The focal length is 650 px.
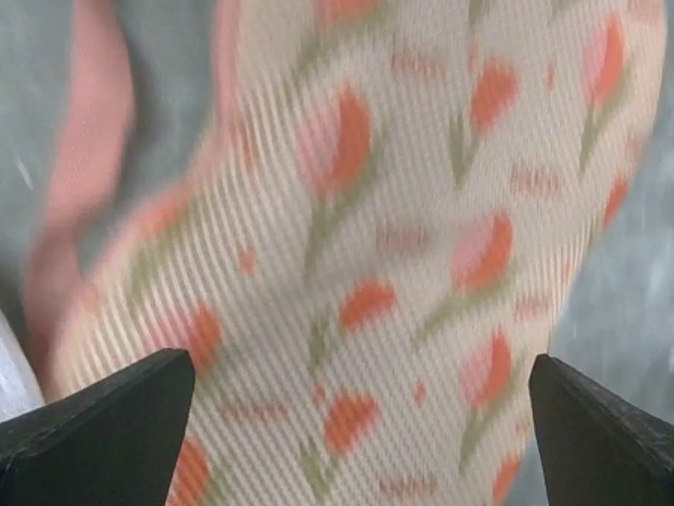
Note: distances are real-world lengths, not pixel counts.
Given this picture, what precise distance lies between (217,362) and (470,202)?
0.317 ft

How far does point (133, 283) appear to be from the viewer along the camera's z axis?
0.20 metres

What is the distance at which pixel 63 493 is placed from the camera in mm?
92

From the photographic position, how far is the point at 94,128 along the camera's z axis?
0.23 metres

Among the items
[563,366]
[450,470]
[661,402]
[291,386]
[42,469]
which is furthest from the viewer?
[661,402]

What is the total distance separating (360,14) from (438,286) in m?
0.09

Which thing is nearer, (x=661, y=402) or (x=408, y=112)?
(x=408, y=112)

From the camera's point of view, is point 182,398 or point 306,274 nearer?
point 182,398

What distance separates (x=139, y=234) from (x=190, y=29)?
0.264 feet

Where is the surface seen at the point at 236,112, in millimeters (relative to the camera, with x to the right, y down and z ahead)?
(-27, -38, 183)

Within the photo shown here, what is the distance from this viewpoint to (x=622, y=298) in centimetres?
30.4

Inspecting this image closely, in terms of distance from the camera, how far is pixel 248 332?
8.04 inches

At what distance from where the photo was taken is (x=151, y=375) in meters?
0.12

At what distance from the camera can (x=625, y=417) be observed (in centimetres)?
9.7

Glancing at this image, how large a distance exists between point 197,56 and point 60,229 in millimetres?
75

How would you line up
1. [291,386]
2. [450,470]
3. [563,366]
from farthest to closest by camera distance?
[450,470] → [291,386] → [563,366]

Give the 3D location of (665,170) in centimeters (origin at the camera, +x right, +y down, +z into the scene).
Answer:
(15.6, -3.9, 29.7)

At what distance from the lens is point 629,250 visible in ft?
0.98

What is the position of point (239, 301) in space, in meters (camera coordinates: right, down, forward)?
(-0.029, 0.015, 0.200)

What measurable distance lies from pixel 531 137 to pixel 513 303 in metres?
0.06

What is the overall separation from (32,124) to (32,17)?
3.3 centimetres

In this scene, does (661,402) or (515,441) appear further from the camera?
(661,402)

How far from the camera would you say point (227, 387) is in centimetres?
21.0
